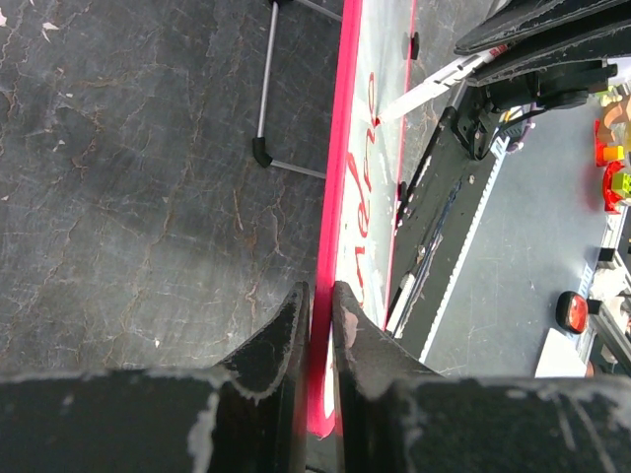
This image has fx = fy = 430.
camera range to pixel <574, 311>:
69 centimeters
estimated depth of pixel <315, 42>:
40 centimeters
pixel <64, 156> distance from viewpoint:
28 centimeters
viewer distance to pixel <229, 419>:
4 centimeters
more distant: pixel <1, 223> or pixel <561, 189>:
pixel <561, 189>
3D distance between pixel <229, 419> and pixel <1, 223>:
28 centimeters
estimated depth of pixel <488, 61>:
20 centimeters
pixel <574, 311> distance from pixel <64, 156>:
74 centimeters
